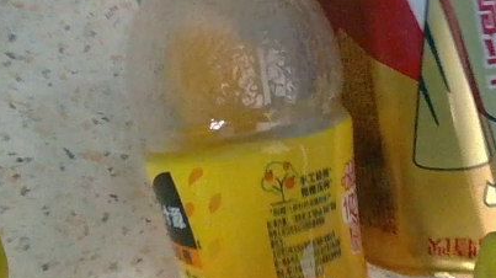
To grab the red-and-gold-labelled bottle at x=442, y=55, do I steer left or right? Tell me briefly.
It's right for the red-and-gold-labelled bottle at x=442, y=55.
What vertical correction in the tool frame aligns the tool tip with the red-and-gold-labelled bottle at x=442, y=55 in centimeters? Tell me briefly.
A correction of 1.7 cm up.
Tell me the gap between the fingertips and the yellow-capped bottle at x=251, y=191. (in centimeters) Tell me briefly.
Around 2.5 cm, I'd say.
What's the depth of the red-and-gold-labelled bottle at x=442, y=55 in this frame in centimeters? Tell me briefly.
That's 13.4 cm.
